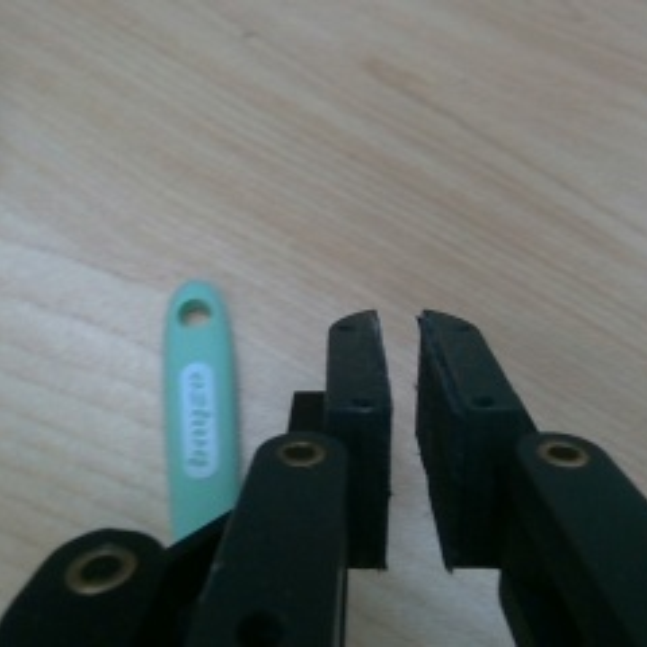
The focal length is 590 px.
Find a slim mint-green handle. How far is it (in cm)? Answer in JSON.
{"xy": [198, 405], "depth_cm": 12.7}
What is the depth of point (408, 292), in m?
0.145
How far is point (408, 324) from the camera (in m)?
0.142
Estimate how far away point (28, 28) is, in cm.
16.6
